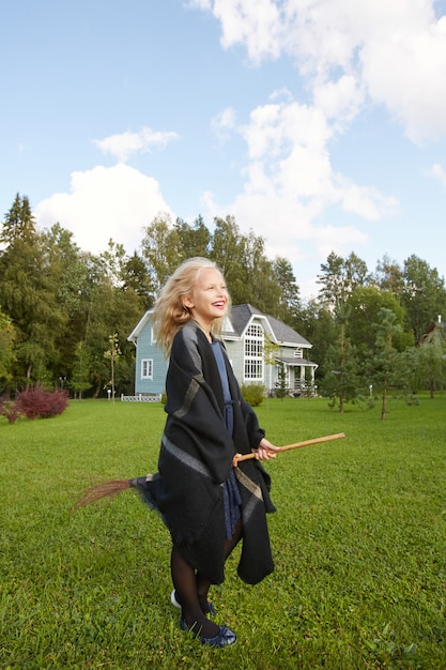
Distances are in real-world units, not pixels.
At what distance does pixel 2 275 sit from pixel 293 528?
32433mm

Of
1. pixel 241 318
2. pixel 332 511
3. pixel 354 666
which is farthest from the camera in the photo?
pixel 241 318

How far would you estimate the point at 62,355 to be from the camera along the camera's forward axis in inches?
1430

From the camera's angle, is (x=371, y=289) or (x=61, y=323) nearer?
(x=61, y=323)

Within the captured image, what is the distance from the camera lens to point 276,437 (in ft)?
33.8

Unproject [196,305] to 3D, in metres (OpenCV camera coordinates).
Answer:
(-0.14, -0.16, 2.66)

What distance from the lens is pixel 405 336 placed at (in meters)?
43.6

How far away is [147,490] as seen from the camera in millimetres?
2525

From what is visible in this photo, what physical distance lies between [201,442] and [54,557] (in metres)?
1.99

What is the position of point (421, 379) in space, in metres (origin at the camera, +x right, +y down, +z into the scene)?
(9.51, 2.12, 23.58)

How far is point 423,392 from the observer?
33.4 meters

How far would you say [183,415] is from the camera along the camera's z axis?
2318mm

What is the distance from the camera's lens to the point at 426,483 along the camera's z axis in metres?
5.75

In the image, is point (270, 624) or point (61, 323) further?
point (61, 323)

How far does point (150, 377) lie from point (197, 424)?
28044mm

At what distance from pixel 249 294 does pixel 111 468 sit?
114ft

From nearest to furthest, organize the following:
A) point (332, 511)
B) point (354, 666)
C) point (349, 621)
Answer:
1. point (354, 666)
2. point (349, 621)
3. point (332, 511)

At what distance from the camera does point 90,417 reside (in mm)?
16094

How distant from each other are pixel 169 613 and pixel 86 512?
223 centimetres

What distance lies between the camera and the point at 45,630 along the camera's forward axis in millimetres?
2516

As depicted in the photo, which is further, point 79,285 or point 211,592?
point 79,285

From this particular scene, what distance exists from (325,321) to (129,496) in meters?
40.6

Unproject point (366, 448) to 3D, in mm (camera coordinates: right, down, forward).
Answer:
(2449, 1946, 8430)
